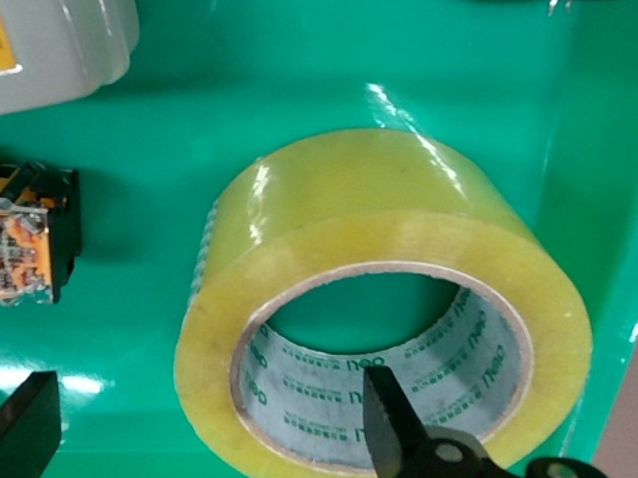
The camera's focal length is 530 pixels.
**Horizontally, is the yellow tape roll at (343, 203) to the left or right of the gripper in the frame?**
right

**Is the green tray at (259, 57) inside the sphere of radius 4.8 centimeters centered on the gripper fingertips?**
no

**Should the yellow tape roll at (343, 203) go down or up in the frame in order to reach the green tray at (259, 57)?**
up

